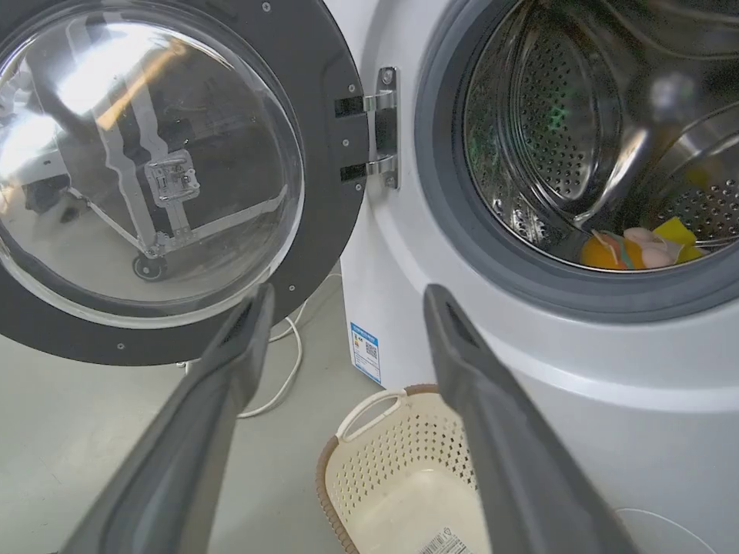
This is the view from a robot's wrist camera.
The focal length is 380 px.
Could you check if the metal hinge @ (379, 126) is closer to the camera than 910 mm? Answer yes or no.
Yes.
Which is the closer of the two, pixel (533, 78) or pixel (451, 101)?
Pixel (451, 101).
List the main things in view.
Washing machine, basket, colourful items, cables, gripper fingers
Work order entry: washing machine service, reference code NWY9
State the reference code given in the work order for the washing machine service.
The reference code is NWY9.
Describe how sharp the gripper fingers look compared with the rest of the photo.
Blurrier than the rest
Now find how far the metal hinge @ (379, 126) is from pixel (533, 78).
389 mm.
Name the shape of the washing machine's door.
Round
